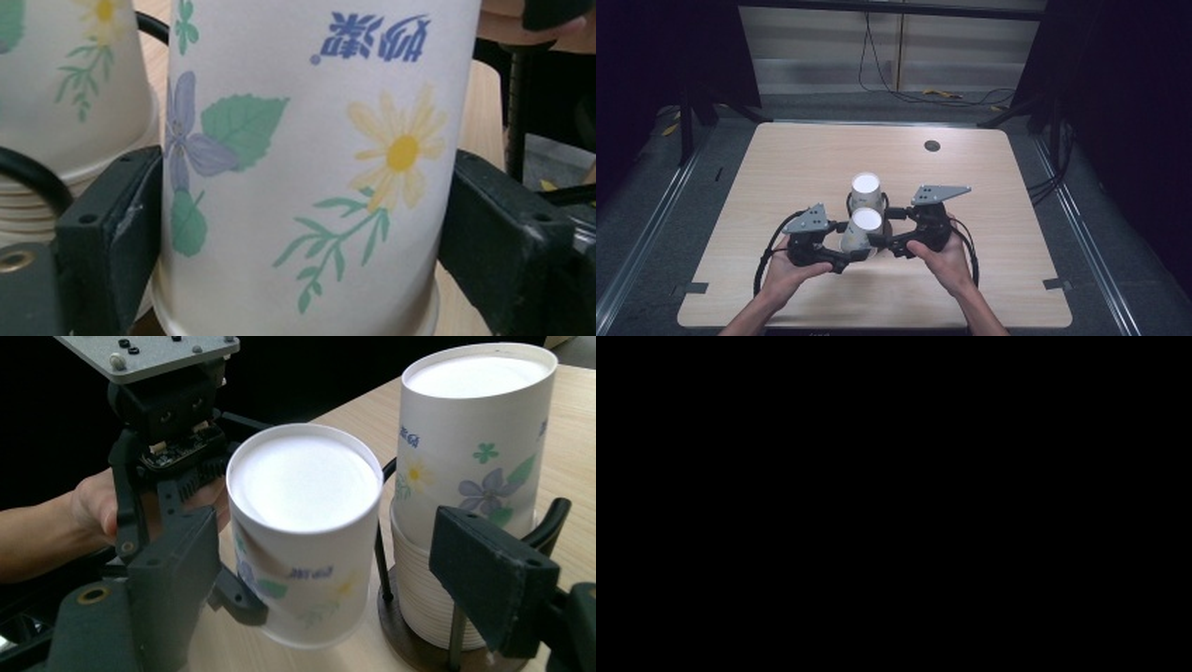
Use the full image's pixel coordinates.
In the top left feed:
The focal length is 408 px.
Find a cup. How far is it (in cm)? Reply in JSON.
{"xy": [308, 154], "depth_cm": 5.4}
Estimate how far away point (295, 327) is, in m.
0.062
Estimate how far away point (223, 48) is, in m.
0.054
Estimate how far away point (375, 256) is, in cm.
6.0
